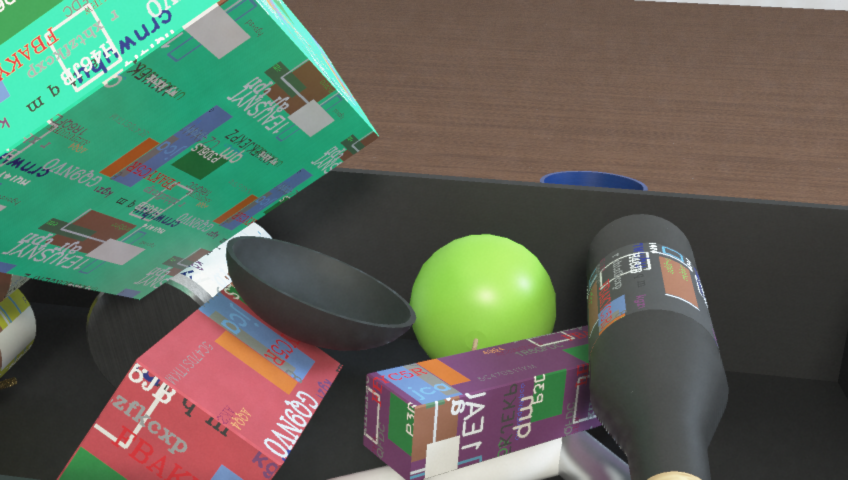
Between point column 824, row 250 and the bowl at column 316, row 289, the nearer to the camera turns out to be the bowl at column 316, row 289.
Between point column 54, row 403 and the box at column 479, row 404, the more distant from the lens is point column 54, row 403.
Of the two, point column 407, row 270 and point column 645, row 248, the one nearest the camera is point column 645, row 248.
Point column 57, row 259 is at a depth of 43.2 cm.
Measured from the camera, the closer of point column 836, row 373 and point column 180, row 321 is point column 180, row 321.
